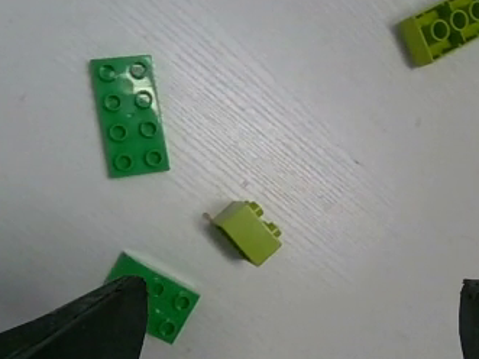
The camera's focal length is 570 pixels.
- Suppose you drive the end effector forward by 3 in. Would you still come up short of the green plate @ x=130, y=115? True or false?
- true
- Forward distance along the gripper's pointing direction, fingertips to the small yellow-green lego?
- 4.5 in
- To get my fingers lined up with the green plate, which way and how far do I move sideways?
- 3.9 in left
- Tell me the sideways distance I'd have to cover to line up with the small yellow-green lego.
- 1.4 in left
